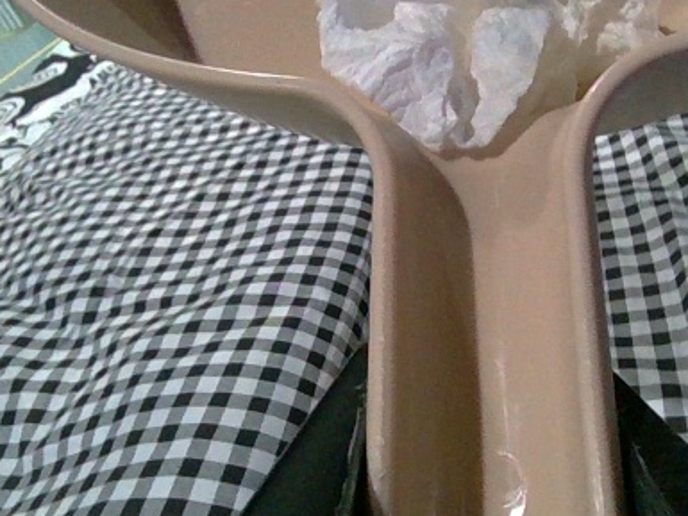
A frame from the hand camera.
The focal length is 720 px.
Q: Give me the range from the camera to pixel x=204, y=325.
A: Looks like 0.447 m.
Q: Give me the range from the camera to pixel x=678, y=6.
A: Looks like 0.157 m.
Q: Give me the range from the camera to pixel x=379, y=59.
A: Looks like 0.123 m.
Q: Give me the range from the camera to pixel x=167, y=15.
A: Looks like 0.193 m.
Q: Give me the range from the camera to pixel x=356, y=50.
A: Looks like 0.128 m.
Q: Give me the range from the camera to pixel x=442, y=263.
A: Looks like 0.099 m.
